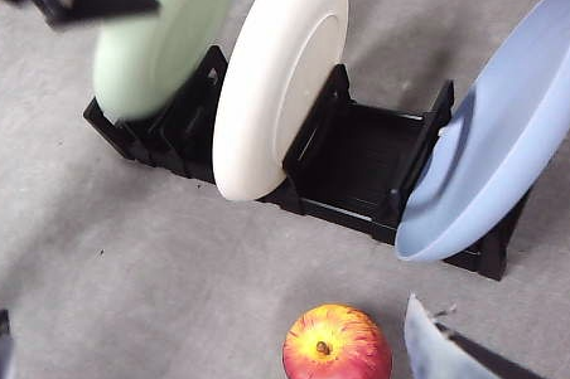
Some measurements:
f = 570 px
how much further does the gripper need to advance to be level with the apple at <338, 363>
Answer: About 196 millimetres along the axis.
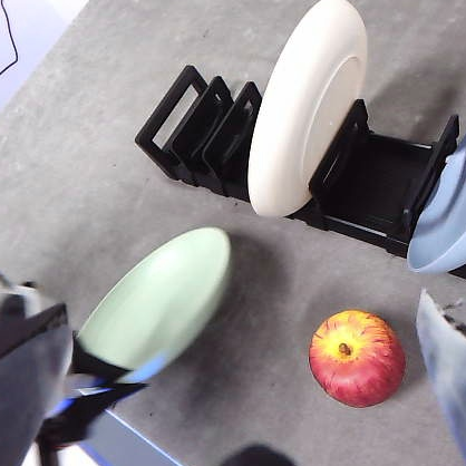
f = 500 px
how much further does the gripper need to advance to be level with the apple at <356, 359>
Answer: About 197 millimetres along the axis.
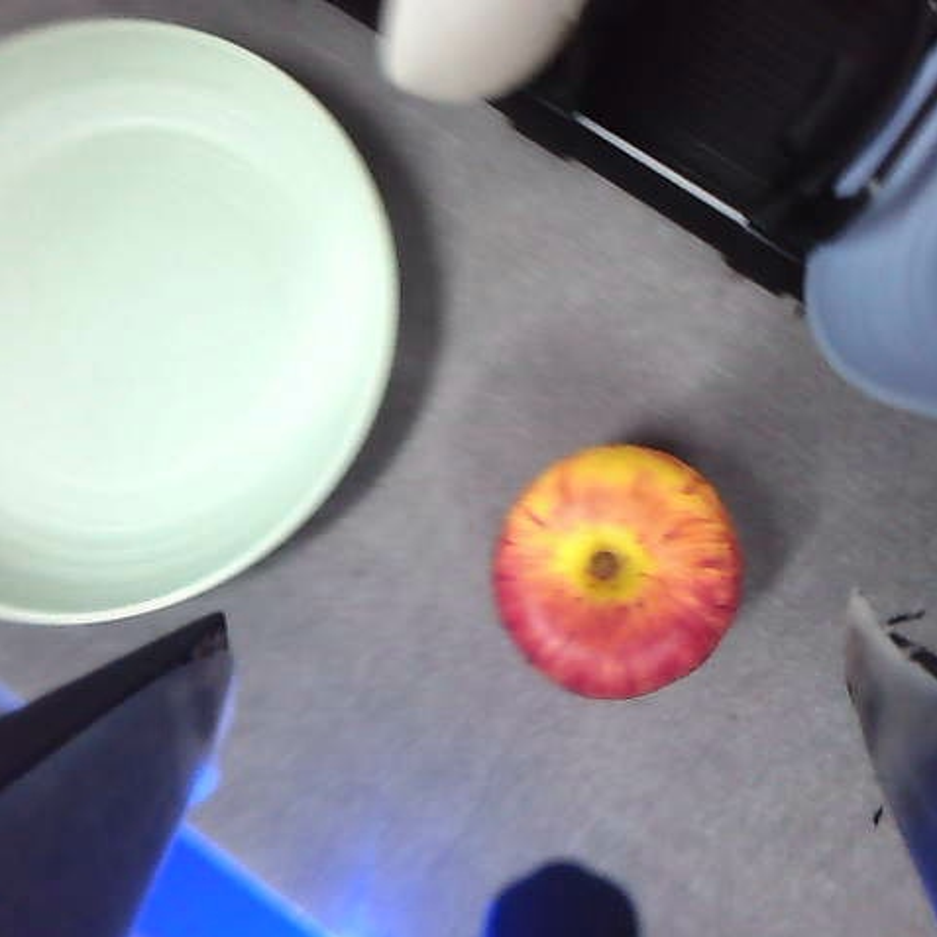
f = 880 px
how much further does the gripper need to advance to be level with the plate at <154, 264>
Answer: About 202 millimetres along the axis.
